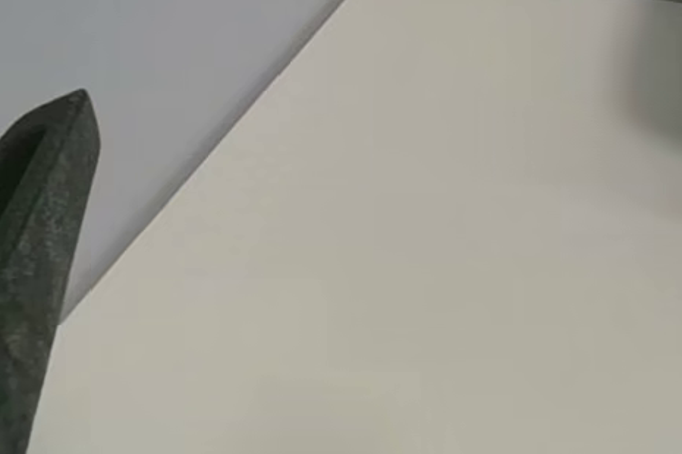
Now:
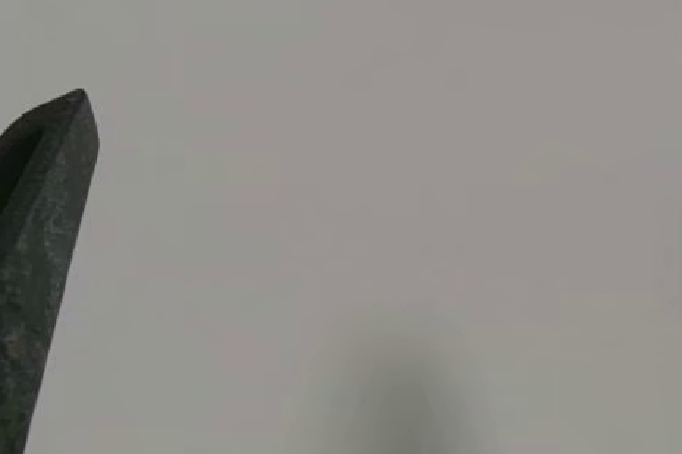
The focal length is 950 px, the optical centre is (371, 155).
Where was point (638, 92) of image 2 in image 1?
out of view
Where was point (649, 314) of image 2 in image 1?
out of view
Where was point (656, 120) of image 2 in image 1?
out of view
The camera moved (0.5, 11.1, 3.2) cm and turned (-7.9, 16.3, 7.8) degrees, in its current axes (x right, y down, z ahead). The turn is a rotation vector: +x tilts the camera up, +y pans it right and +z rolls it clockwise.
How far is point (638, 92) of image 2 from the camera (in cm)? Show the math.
In image 1: out of view, so can't triangulate
Estimated depth: about 27.7 cm
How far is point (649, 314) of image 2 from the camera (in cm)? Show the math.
In image 1: out of view, so can't triangulate
Estimated depth: about 22.0 cm
